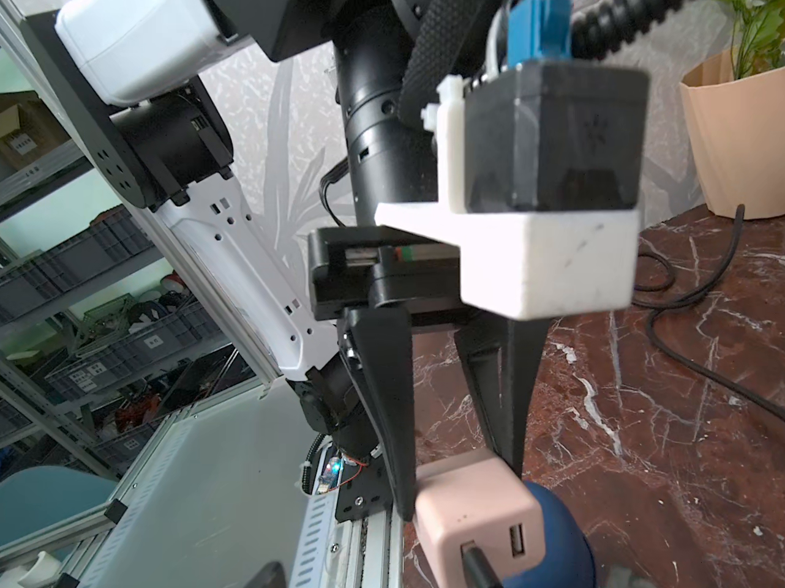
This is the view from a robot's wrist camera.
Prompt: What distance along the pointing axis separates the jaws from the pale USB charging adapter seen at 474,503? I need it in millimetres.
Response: 45 mm.

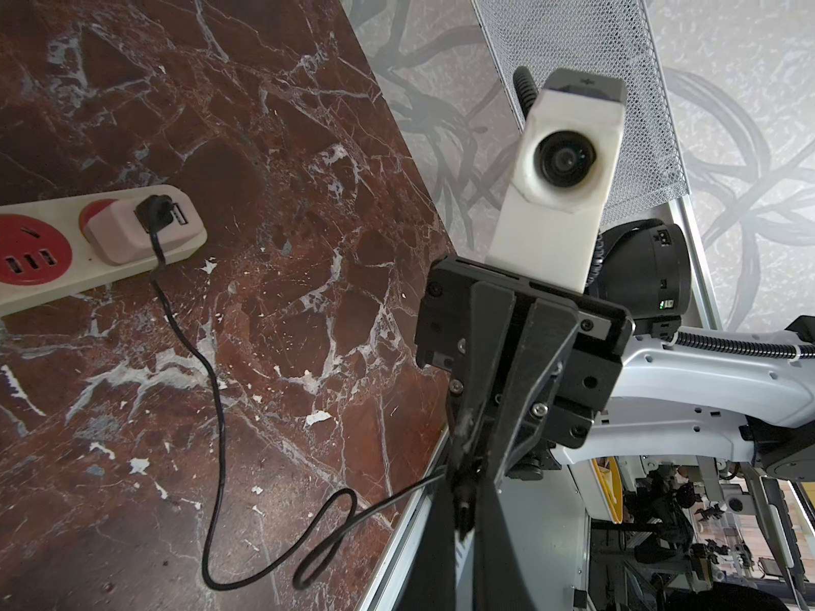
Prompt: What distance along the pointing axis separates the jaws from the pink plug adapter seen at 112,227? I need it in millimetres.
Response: 124 mm.

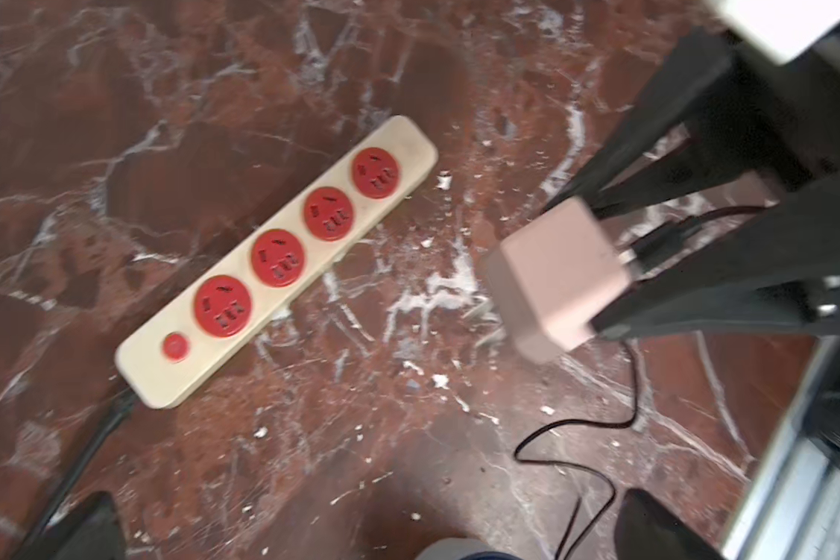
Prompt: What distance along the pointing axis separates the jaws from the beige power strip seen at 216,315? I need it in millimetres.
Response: 195 mm.

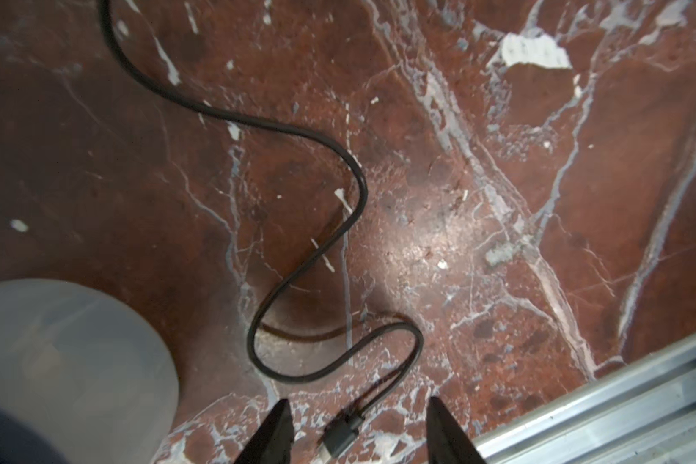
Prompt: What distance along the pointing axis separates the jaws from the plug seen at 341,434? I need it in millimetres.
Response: 19 mm.

